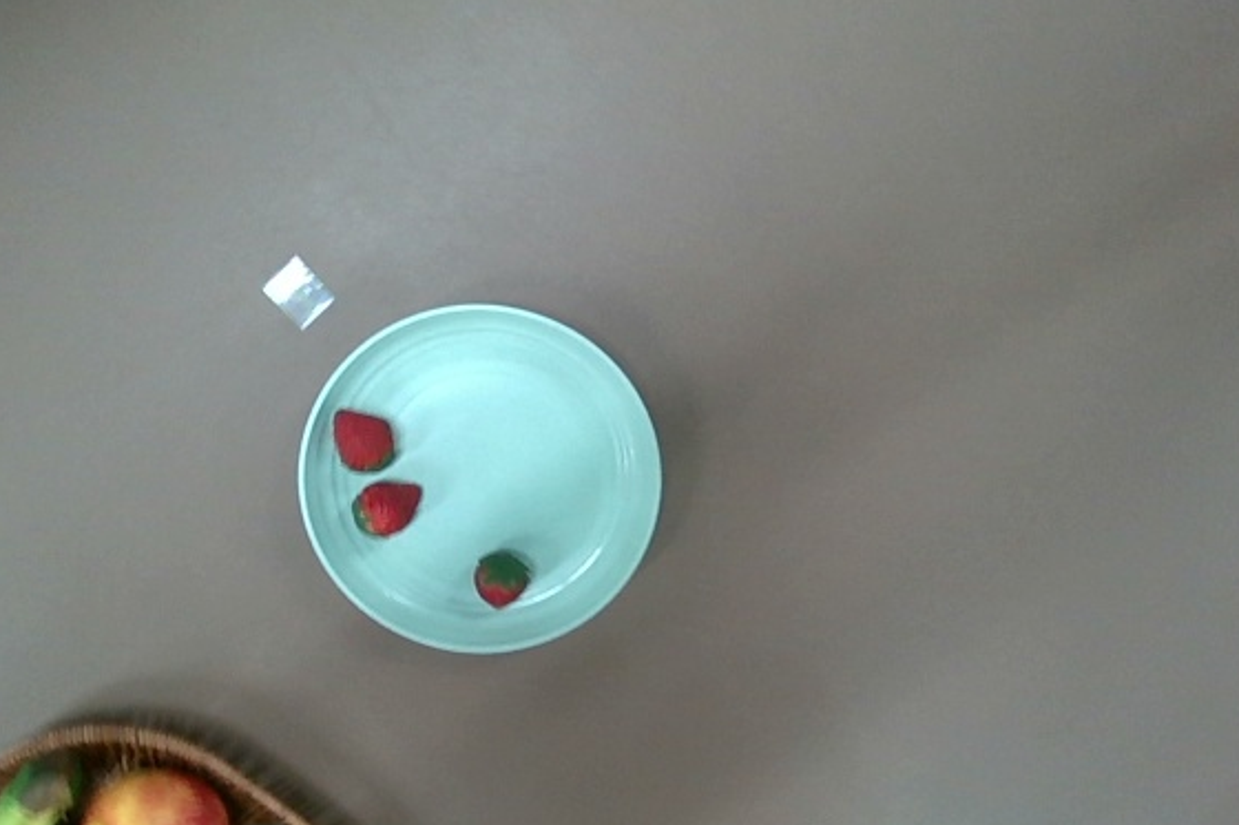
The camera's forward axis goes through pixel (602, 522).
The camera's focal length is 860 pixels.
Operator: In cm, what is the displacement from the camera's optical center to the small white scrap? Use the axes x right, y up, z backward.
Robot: (-16.4, 12.4, -46.0)
